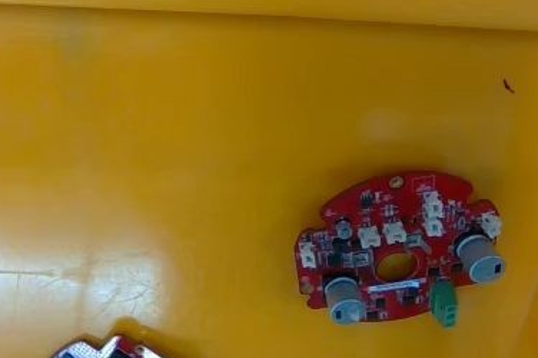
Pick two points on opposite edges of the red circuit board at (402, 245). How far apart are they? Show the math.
True span ≈ 8.8 cm
Endpoints: (297, 260), (498, 232)
Span in pixels = √((498 − 297)² + (260 − 232)²) = 203 px
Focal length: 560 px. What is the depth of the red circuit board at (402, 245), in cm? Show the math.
Distance = focal length × true span / span in pixels = 560 × 8.8 / 203 = 24.3 cm
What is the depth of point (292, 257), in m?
0.267
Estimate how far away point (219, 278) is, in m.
0.271
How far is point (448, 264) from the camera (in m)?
0.259
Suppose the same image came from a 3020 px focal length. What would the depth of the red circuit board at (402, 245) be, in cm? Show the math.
Distance = focal length × true span / span in pixels = 3020 × 8.8 / 203 = 130.9 cm
